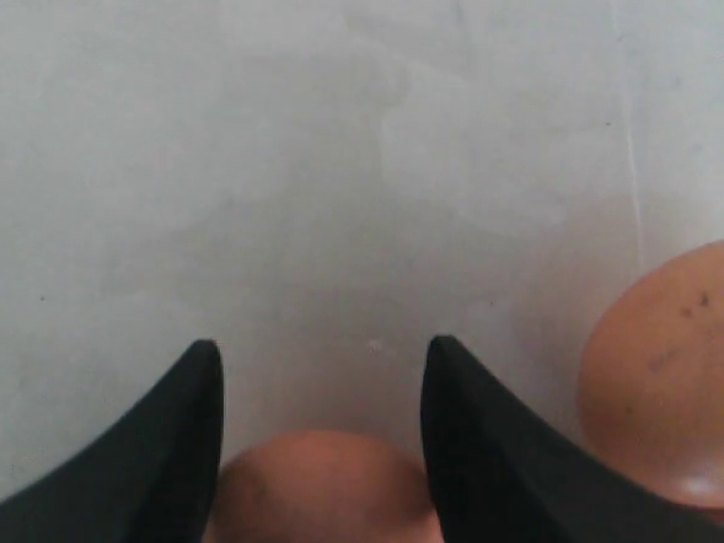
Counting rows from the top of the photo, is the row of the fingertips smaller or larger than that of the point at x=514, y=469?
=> smaller
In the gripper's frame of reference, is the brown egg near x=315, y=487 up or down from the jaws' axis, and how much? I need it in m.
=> down 0.003 m
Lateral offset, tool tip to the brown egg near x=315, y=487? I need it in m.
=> left 0.002 m
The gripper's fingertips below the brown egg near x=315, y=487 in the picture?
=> no
